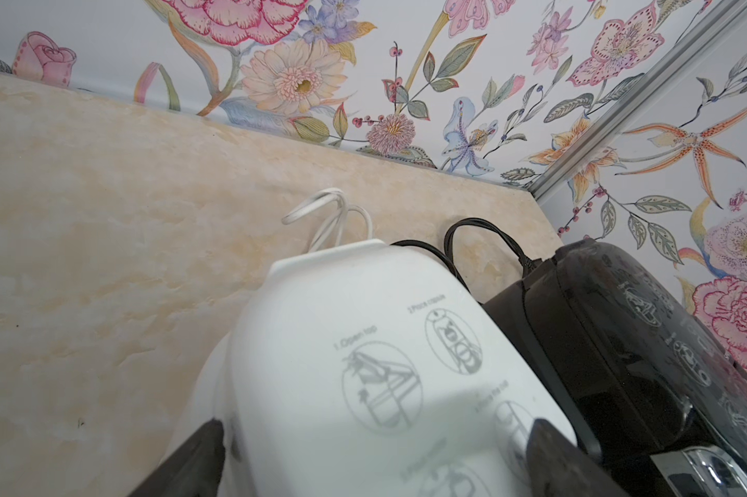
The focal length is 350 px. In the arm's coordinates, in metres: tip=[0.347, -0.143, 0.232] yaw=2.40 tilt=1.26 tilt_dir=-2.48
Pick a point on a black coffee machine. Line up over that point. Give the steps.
Black coffee machine: at (679, 426)
Going straight down, the gripper lands at: (377, 441)
Offset right in the picture ≈ 0.155 m
Offset up in the picture ≈ 0.025 m
Picture right, in the arm's axes = (cos(yaw), sin(yaw)) = (cos(2.40), sin(2.40)) = (-0.737, 0.675)
Picture up, in the arm's axes = (-sin(yaw), cos(yaw)) = (-0.675, -0.737)
Move = offset right × picture right + offset up × picture up = 0.155 × (-0.737, 0.675) + 0.025 × (-0.675, -0.737) = (-0.131, 0.086) m
Goal = tip + move = (0.347, -0.143) + (-0.131, 0.086) = (0.216, -0.057) m
Length of the move = √((-0.131)² + 0.086²) = 0.157 m
Lined up before the move (within 0.02 m)? 0.157 ≥ 0.02, so no
